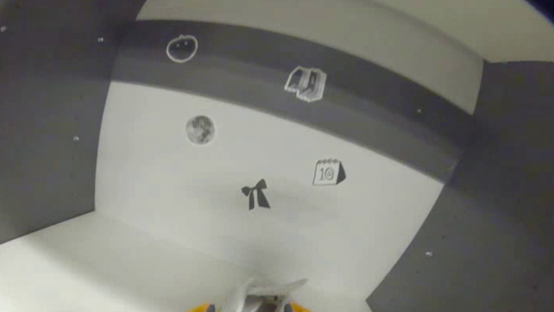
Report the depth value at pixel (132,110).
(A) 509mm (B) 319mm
(B)
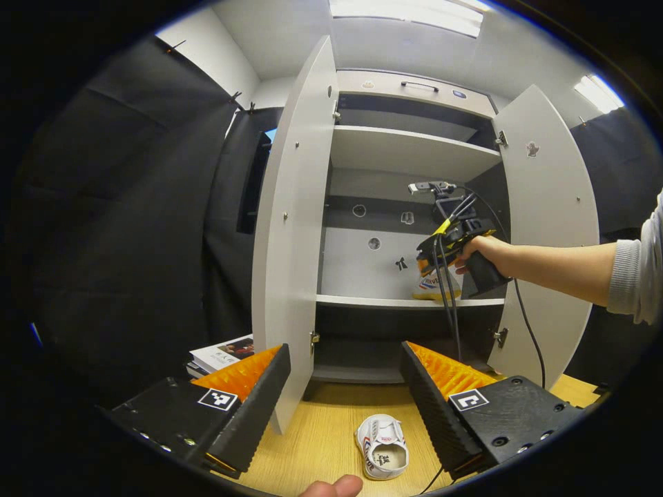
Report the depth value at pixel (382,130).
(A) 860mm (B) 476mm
(B)
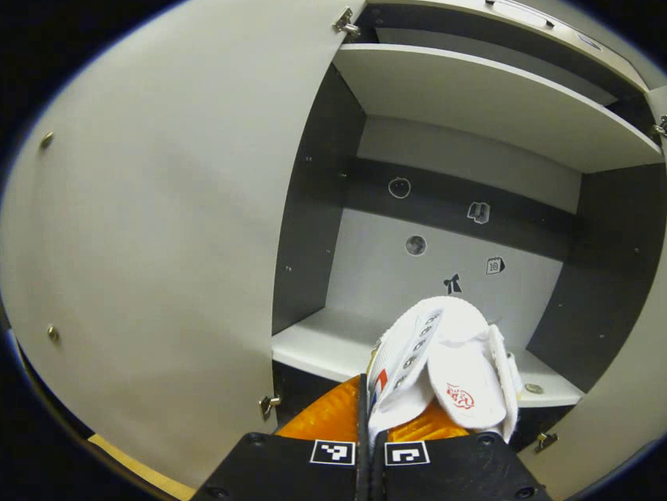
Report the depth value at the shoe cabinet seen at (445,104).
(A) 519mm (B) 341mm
(B)
